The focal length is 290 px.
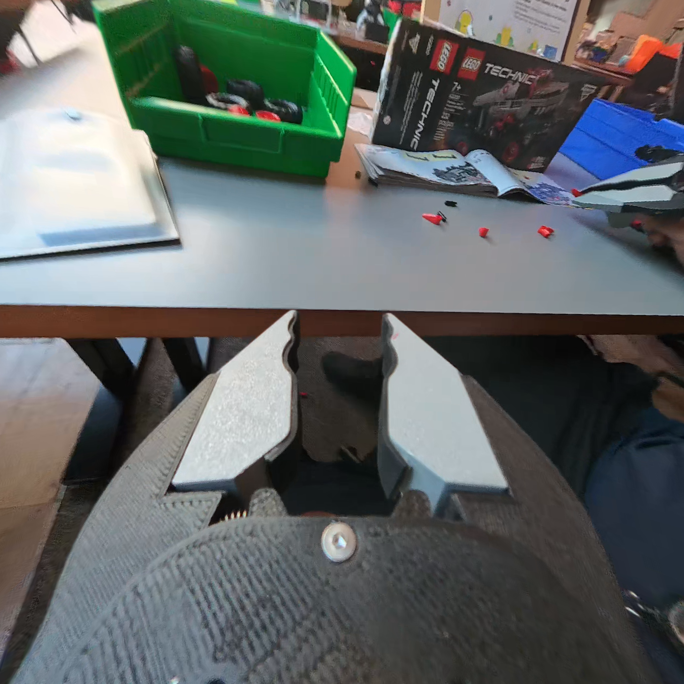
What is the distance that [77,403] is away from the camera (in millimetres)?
785

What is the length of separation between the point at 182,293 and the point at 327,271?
4.30 inches

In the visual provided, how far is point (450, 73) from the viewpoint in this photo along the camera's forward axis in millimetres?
400

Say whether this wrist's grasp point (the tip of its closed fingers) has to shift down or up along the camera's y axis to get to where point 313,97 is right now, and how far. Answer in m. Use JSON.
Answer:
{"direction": "up", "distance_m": 0.362}

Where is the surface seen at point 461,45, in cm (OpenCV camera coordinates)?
(15.8, -39.3, 37.9)

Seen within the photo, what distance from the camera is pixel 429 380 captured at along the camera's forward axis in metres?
0.09

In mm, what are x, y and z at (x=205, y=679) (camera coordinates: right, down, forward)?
(-18, 43, 37)

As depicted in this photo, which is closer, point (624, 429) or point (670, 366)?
point (624, 429)

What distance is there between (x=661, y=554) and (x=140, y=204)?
1.522 feet

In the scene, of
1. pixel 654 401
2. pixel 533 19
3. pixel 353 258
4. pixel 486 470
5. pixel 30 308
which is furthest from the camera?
pixel 654 401

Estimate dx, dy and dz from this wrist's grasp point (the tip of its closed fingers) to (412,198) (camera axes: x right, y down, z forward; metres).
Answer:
(0.090, -0.167, 0.213)

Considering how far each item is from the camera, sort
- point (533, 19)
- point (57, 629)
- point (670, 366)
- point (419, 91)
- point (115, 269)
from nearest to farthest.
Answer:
point (57, 629)
point (115, 269)
point (419, 91)
point (533, 19)
point (670, 366)

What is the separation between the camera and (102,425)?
73.1 centimetres

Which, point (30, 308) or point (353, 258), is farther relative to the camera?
point (353, 258)

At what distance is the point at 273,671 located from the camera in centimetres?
3.8

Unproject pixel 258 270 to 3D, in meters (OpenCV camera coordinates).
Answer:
(-0.065, -0.056, 0.224)

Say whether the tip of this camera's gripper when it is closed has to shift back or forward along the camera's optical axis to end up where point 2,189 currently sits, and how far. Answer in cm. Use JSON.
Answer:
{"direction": "forward", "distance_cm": 6.0}

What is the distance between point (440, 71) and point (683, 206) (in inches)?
13.53

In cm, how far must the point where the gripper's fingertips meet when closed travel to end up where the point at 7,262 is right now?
21.6

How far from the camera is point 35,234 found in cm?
19.3

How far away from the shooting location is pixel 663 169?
359 mm

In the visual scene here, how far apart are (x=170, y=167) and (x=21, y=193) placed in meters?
0.12

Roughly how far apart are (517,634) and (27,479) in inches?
39.77

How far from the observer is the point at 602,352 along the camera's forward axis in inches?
52.49

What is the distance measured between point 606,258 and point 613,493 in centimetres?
28.5

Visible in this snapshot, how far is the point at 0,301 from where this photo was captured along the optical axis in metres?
0.16

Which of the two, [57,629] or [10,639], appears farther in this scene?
[10,639]
